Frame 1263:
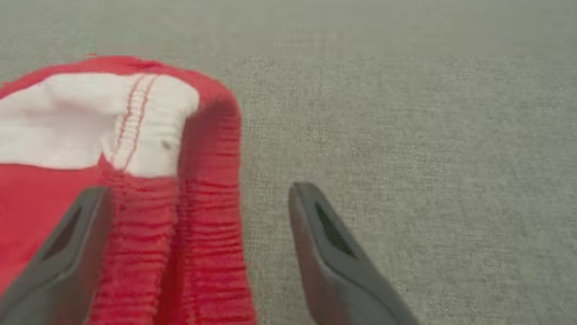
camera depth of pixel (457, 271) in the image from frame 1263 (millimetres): 154
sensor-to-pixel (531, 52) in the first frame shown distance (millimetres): 263
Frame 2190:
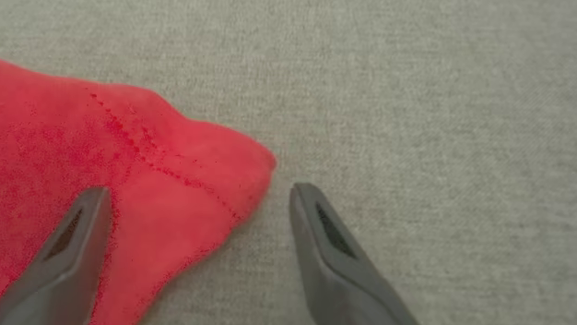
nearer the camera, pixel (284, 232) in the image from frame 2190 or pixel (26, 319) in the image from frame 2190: pixel (26, 319) in the image from frame 2190
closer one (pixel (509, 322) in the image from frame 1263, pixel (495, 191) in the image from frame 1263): pixel (509, 322) in the image from frame 1263
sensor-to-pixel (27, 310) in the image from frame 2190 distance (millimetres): 67
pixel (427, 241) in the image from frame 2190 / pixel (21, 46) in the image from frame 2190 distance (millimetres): 157
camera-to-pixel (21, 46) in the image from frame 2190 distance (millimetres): 161
